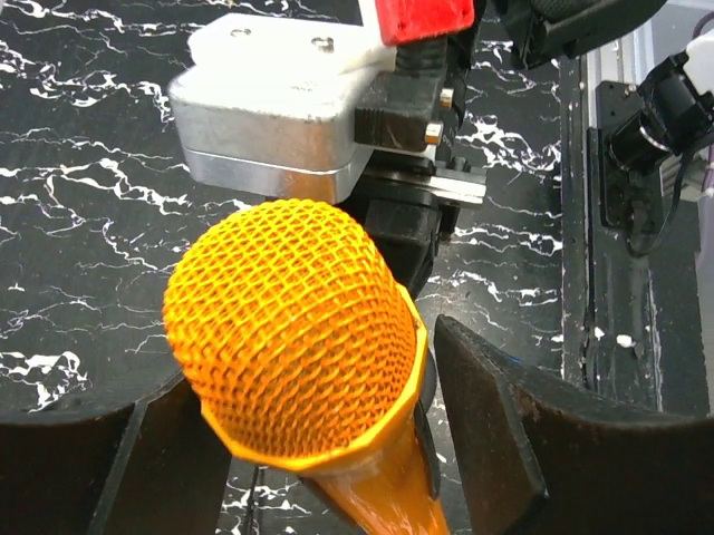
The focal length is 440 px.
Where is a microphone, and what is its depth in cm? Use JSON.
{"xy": [296, 334], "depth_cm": 6.6}
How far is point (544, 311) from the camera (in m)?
0.469
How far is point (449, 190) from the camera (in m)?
0.144
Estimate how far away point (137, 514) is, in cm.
7.1
